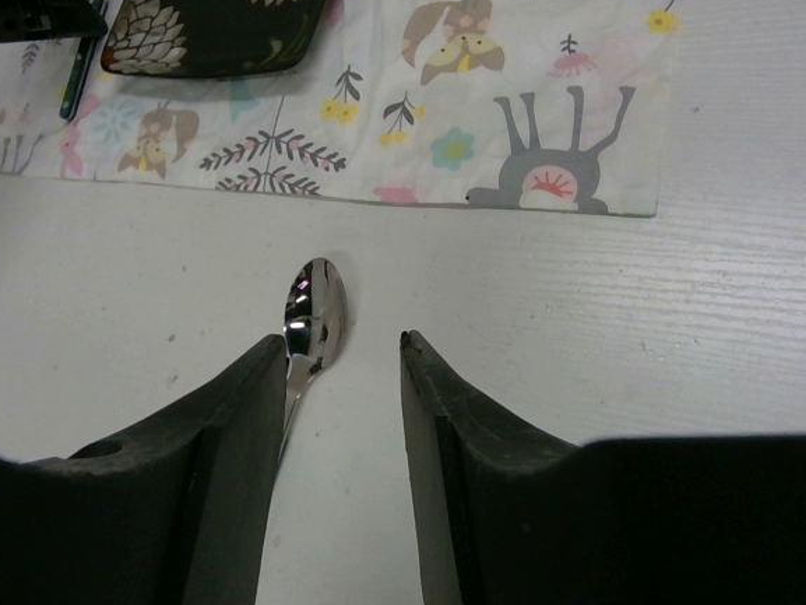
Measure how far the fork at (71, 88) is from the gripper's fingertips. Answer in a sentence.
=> The distance from the fingertips to the fork at (71, 88) is 0.437 m.
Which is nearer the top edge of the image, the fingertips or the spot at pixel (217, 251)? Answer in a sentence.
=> The spot at pixel (217, 251) is closer to the top edge than the fingertips.
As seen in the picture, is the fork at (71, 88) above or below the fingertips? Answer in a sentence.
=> In the picture, the fork at (71, 88) is above the fingertips.
